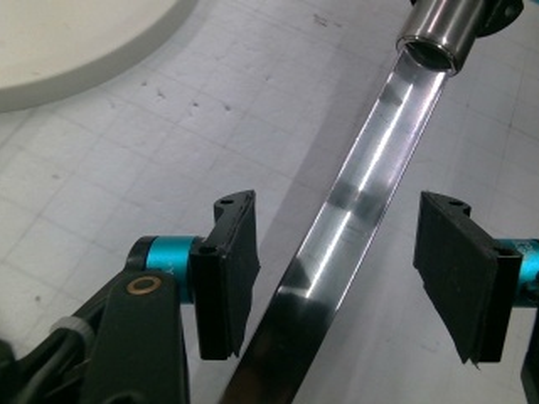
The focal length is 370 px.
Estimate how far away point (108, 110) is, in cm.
15.7
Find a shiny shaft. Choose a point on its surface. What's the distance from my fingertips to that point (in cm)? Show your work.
Where the fingertips would meet: at (332, 225), depth ≈ 11.4 cm
Shiny shaft: at (305, 303), depth ≈ 9.6 cm
Forward = object depth − fingertip depth = 9.6 − 11.4 = -1.8 cm
Right of the fingertips ≈ -0.9 cm
Down from the fingertips ≈ 1.9 cm
Total distance = √(forward² + right² + down²) = √((-1.8)² + (-0.9)² + 1.9²) = 2.8 cm
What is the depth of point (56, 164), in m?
0.15
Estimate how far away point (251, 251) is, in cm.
9.7
